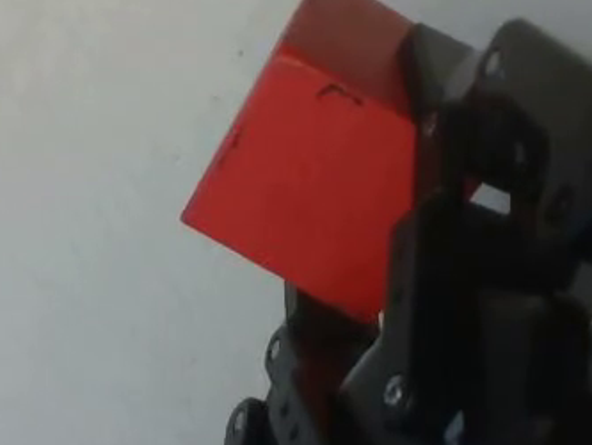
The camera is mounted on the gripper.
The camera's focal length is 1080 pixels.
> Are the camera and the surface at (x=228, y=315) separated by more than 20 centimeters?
Yes
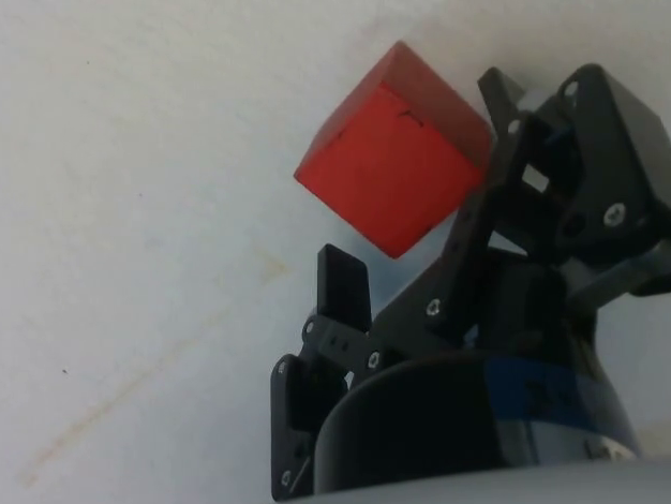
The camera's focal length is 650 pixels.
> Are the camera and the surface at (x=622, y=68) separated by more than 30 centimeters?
No
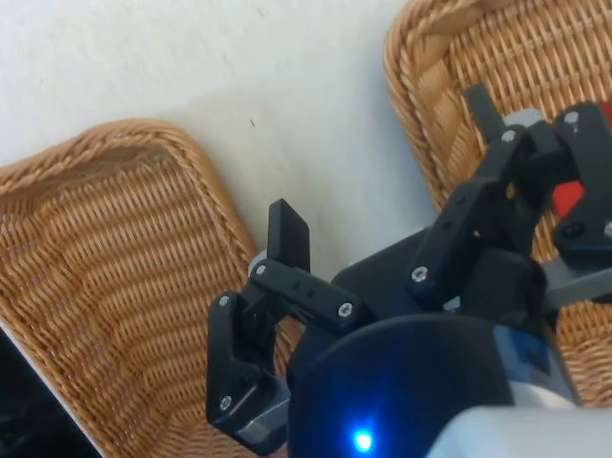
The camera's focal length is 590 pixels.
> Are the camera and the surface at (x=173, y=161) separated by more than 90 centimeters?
No
